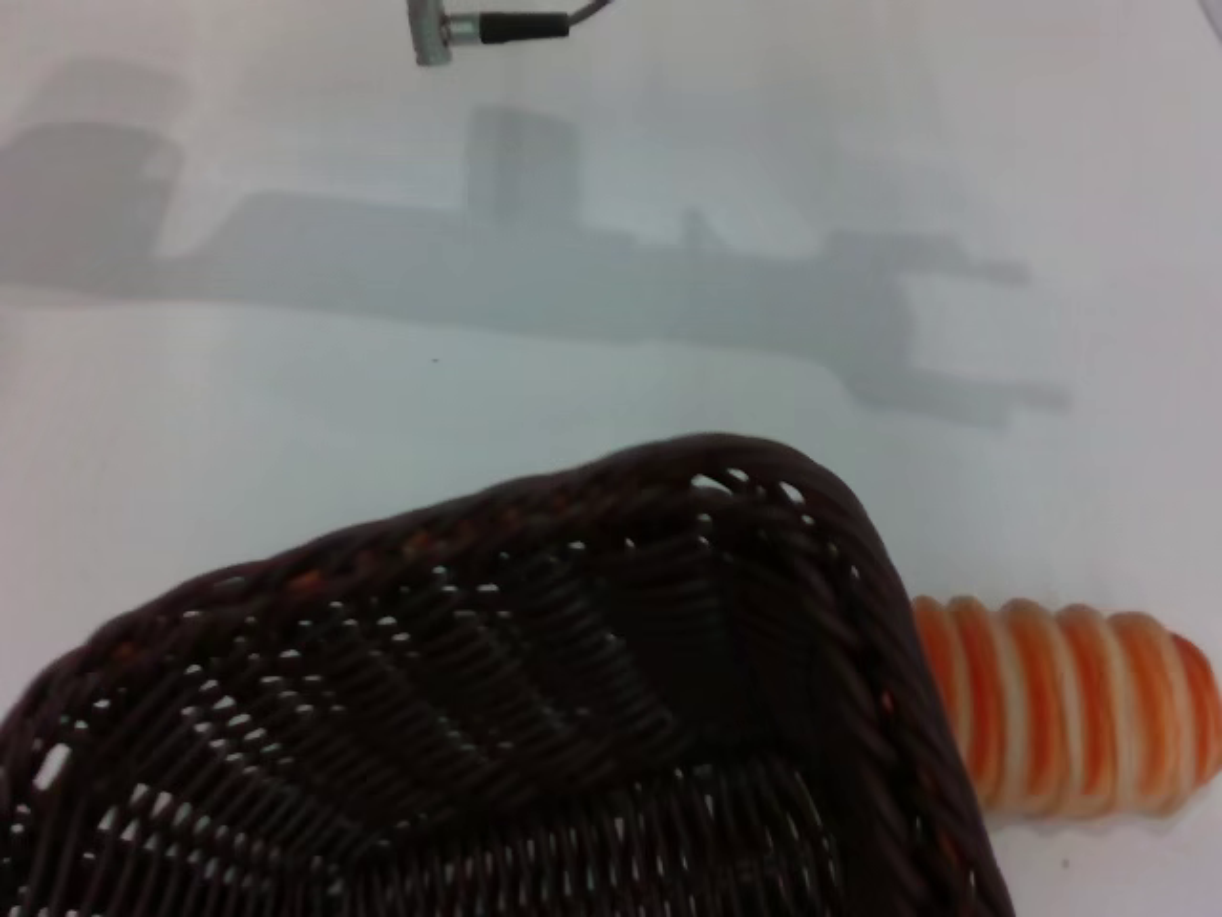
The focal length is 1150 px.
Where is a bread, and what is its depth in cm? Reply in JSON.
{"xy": [1072, 707], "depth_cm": 31.9}
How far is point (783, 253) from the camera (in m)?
0.47
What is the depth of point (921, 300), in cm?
46.5
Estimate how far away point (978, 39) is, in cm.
58.4
